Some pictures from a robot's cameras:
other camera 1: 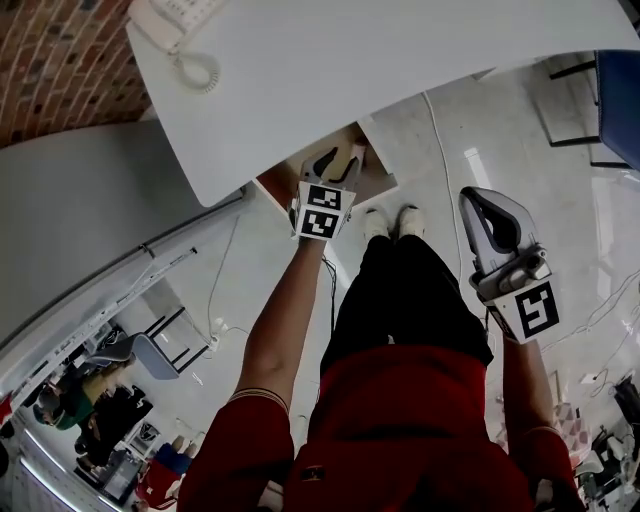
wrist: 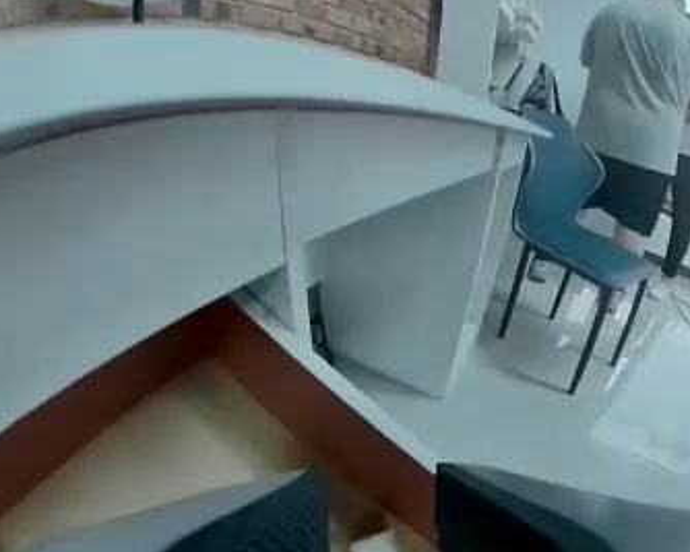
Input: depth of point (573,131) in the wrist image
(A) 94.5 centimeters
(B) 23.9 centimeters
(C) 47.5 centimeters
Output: (A)
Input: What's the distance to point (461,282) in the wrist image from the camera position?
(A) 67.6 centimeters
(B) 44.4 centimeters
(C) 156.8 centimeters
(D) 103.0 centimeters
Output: (A)
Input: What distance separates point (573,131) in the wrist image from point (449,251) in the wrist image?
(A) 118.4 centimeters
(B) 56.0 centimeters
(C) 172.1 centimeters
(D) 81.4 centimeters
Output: (D)
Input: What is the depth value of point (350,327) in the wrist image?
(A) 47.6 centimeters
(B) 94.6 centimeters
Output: (B)
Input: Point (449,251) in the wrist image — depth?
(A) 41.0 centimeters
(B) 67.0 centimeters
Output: (B)
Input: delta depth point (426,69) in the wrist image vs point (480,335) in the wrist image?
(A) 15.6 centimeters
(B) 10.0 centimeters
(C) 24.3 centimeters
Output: (C)
